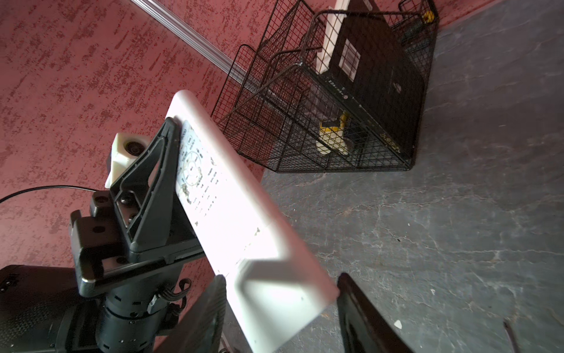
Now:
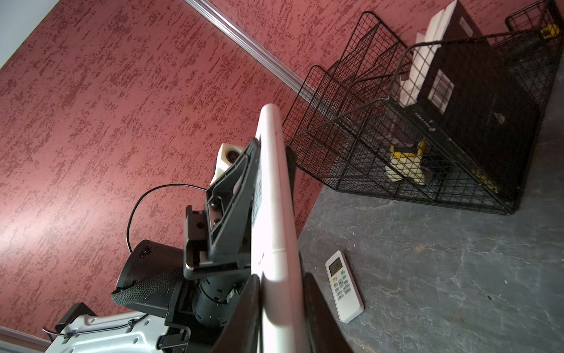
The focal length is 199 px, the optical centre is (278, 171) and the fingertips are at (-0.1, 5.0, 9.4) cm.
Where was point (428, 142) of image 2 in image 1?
[346, 113]
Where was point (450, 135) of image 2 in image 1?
[360, 102]
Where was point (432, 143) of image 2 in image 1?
[348, 112]
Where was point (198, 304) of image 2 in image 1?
[104, 331]
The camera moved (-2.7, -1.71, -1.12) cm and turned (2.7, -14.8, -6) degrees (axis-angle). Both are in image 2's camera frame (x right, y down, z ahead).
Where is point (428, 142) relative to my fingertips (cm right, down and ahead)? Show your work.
Match in image 1: (346, 113)
Lens distortion: small, but non-square pixels can throw off triangulation
Depth by eye ≈ 22.0 cm
Right of the camera ≈ 16.7 cm
Down from the camera ≈ -3.0 cm
Offset = (right, down, depth) - fingertips = (16.7, -3.0, 22.0) - (-0.1, 5.0, 9.4) = (16.8, -8.0, 12.6) cm
Would closing now pinch that exact spot? no
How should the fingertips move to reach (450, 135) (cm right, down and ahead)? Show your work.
Match in image 1: (360, 102)
Lens distortion: small, but non-square pixels can throw off triangulation
Depth by eye ≈ 22.6 cm
Right of the camera ≈ 19.7 cm
Down from the camera ≈ -3.8 cm
Offset = (right, down, depth) - fingertips = (19.7, -3.8, 22.6) - (-0.1, 5.0, 9.4) = (19.8, -8.8, 13.2) cm
Would closing now pinch that exact spot? no
